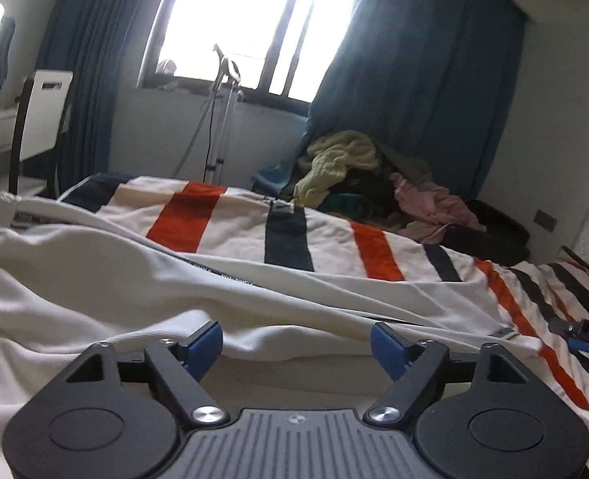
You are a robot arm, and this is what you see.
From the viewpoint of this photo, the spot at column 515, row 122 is 171 centimetres away.
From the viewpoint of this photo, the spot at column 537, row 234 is 149 centimetres away.
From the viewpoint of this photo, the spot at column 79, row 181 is 150 centimetres away.
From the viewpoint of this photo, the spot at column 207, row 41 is 159 centimetres away.
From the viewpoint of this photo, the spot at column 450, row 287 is 60 centimetres away.
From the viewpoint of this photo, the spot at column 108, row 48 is 127 centimetres away.
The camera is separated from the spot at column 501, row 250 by 134 centimetres.
